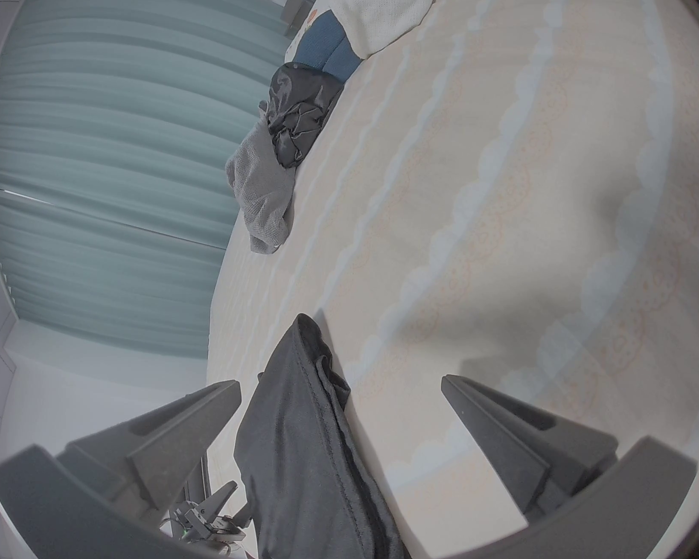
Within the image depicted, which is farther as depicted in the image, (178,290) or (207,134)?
(178,290)

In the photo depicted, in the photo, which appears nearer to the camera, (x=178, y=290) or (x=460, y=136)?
(x=460, y=136)

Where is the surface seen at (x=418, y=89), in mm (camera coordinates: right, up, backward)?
(63, 164, -152)

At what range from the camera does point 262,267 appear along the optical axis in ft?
1.359

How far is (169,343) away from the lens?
1.921 meters

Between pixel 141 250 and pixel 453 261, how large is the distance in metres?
2.037

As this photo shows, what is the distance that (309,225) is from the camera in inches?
10.66

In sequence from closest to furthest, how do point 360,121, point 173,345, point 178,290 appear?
point 360,121
point 178,290
point 173,345

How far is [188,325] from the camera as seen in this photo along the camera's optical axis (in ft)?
6.236

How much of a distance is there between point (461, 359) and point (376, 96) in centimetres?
26.7

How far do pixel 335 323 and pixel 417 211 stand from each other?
110 mm

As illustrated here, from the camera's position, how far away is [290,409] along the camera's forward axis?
16.9 centimetres

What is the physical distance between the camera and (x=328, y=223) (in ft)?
0.763

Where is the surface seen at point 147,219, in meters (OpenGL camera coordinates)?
(-1.445, 0.420, -1.177)

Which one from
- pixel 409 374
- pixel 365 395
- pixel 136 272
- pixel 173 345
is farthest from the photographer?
pixel 173 345

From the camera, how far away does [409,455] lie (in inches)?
4.18

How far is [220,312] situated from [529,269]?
1.055 m

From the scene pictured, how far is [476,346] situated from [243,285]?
0.566 m

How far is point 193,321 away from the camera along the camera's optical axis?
1.894m

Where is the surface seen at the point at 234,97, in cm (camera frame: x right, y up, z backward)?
(-67.4, 109.3, -97.8)

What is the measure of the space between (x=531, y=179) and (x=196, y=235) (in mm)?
1841

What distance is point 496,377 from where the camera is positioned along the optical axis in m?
0.085

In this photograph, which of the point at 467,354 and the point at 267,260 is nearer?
the point at 467,354
